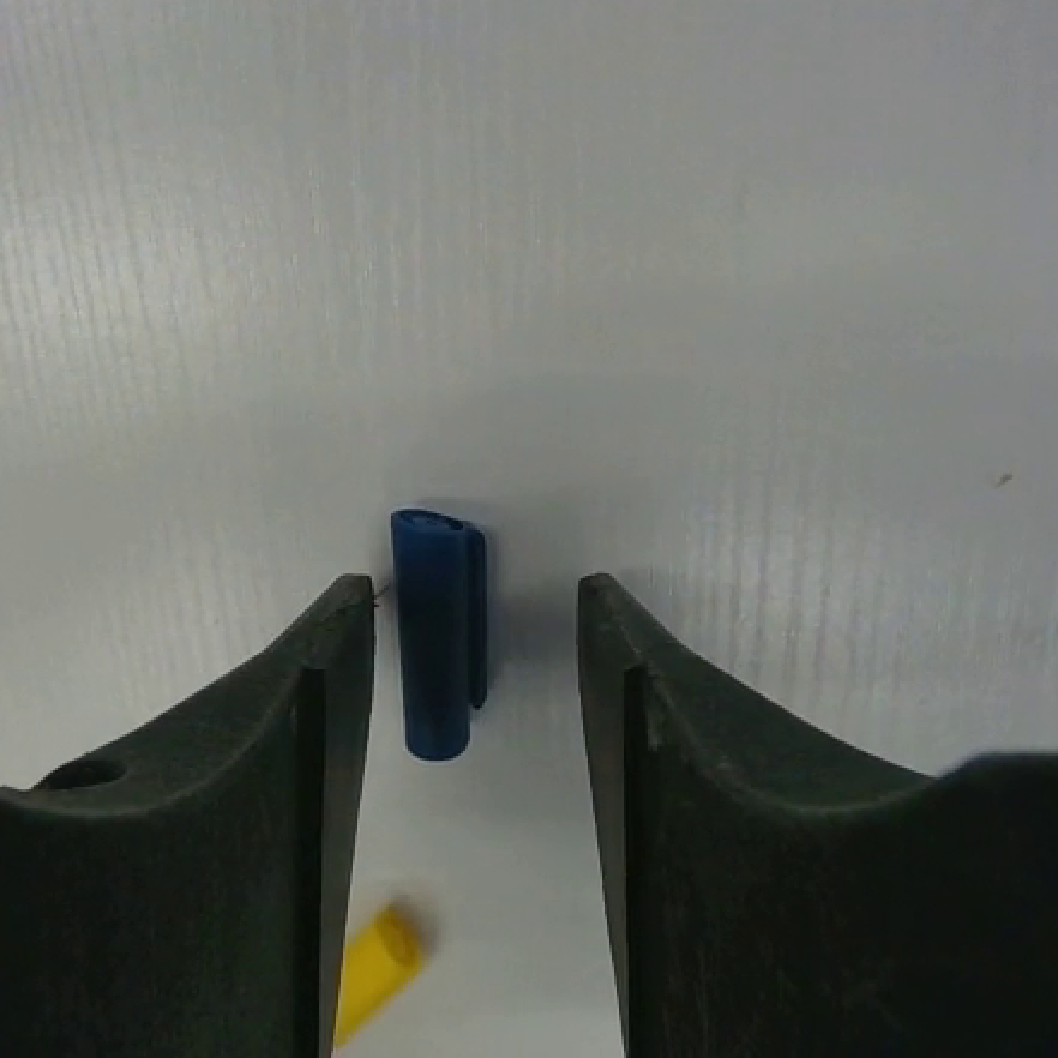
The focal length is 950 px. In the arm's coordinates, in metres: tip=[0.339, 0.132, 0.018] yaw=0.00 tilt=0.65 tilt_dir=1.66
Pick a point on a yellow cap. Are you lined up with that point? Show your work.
Yellow cap: pixel (382, 956)
Where the gripper would land if it went straight down: (473, 594)
Gap right in the image ≈ -0.017 m
Gap up in the image ≈ -0.069 m
Image right, in the arm's axes = (cos(yaw), sin(yaw)) = (cos(0.00), sin(0.00)) = (1.000, 0.000)
Image up, in the arm's axes = (-sin(yaw), cos(yaw)) = (0.000, 1.000)
Move = gap right * image right + gap up * image up = -0.017 * (1.000, 0.000) + (-0.069) * (0.000, 1.000) = (-0.017, -0.069) m
Target = tip + move = (0.339, 0.132) + (-0.017, -0.069) = (0.322, 0.063) m
Length of the move = sqrt((-0.017)^2 + (-0.069)^2) = 0.071 m
Lined up (within 0.02 m)? 0.071 >= 0.02, so no
